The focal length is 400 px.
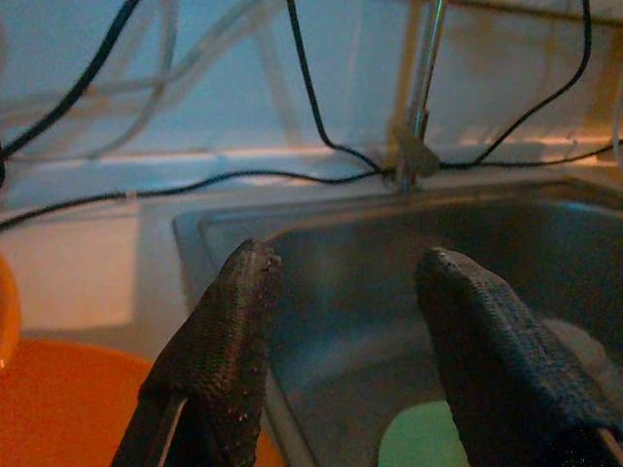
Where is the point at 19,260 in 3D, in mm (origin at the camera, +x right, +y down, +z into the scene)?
(-205, 15, 278)

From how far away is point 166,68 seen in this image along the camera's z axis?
352mm

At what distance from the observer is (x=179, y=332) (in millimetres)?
70

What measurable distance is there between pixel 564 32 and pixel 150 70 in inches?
19.29

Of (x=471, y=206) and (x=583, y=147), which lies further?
(x=583, y=147)

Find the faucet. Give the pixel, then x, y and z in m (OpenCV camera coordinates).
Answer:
(416,117), at (0.109, -0.128, 0.416)

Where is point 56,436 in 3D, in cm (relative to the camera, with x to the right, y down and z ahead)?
(-10.0, 7.7, 15.6)

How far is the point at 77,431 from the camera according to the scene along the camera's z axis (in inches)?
6.23

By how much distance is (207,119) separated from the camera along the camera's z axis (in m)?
0.388

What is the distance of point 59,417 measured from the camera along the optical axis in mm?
162

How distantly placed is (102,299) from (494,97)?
0.499 metres

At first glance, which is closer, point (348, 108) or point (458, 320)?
point (458, 320)

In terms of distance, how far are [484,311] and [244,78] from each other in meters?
0.369

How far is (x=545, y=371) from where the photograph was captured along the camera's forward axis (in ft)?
0.192

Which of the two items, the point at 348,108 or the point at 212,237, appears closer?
the point at 212,237

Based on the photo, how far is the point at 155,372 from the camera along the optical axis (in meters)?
0.064

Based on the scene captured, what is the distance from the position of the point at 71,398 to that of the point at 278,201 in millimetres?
261

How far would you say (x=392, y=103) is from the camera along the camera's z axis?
45.9cm
